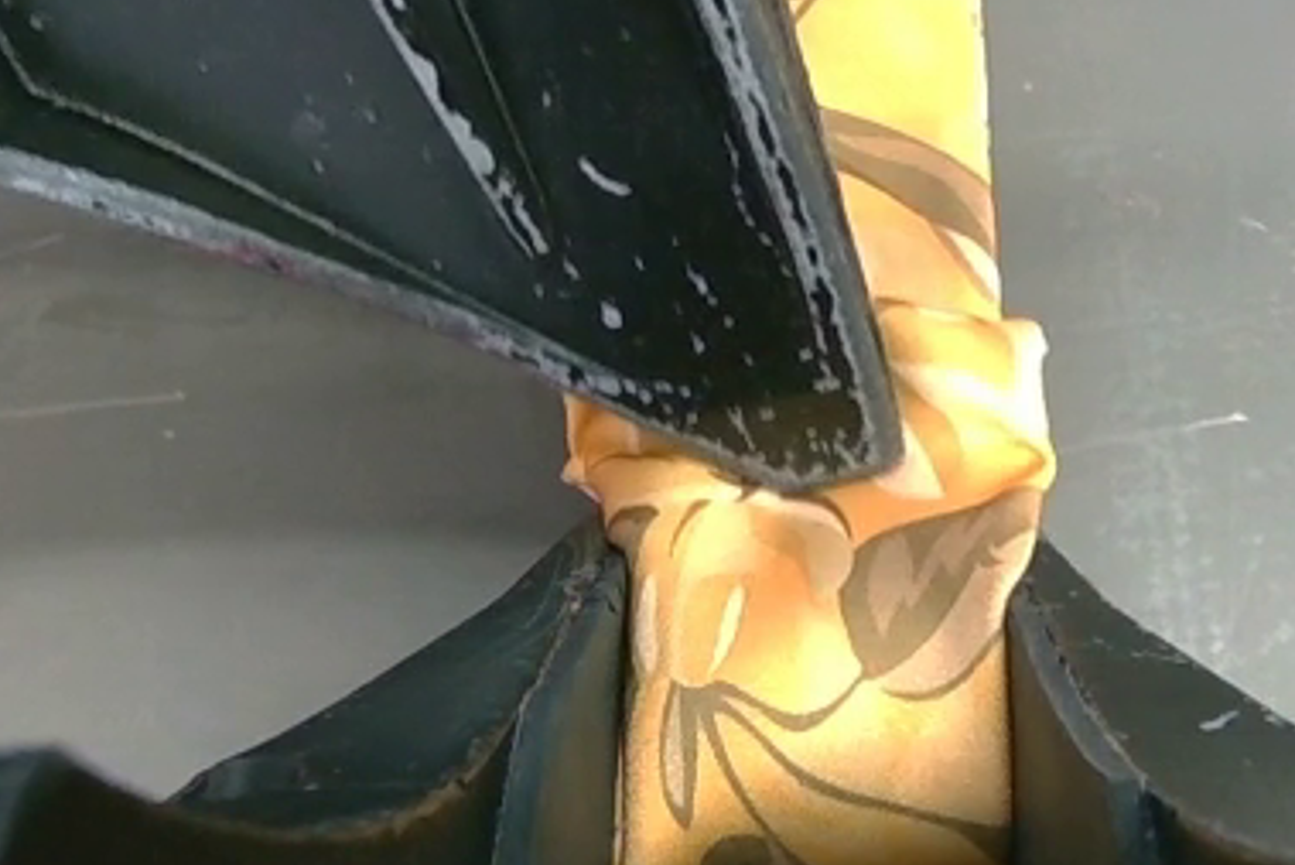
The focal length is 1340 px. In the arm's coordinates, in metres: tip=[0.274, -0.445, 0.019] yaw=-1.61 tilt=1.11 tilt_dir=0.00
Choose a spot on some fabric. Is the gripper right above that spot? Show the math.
Fabric: pixel (818, 733)
Where the gripper would land: (808, 529)
Gap right in the picture: about 0.004 m
Gap up in the picture: about -0.020 m
Picture right, in the arm's axes = (cos(yaw), sin(yaw)) = (cos(-1.61), sin(-1.61)) = (-0.039, -0.999)
Picture up, in the arm's axes = (-sin(yaw), cos(yaw)) = (0.999, -0.039)
Move = gap right * picture right + gap up * picture up = 0.004 * (-0.039, -0.999) + (-0.020) * (0.999, -0.039) = (-0.020, -0.003) m
Target = tip + move = (0.274, -0.445) + (-0.020, -0.003) = (0.254, -0.448) m
Distance to move = sqrt((-0.020)^2 + (-0.003)^2) = 0.02022 m
Lined up (within 0.02 m)? 0.02022 >= 0.02, so no
